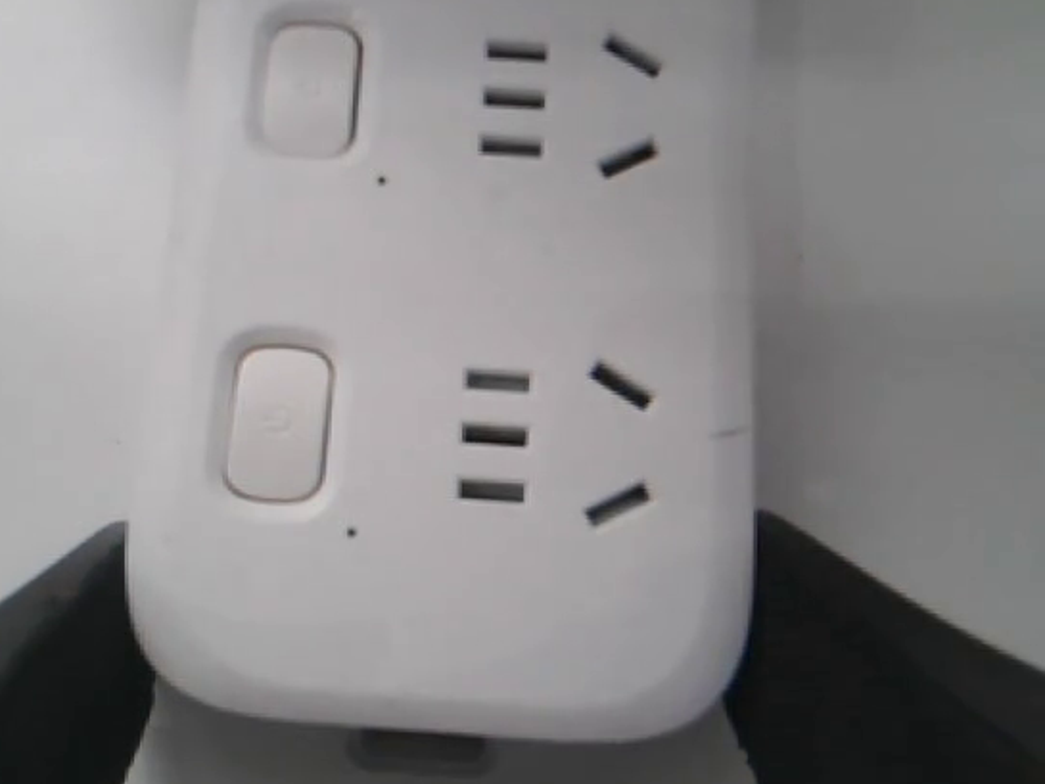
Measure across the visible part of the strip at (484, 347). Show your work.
Physical span ≈ 6.5 cm
Endpoints: (162, 347), (752, 347)
Apparent span = 752 - 162 = 590 px
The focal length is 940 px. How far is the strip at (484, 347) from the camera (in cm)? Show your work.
Depth = focal length · physical span / apparent span = 940 · 6.5 / 590 = 10.4 cm
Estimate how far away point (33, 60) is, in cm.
15.4
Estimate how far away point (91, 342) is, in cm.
14.4
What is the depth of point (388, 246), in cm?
10.6
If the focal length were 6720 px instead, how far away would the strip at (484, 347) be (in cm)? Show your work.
Depth = focal length · physical span / apparent span = 6720 · 6.5 / 590 = 74.0 cm
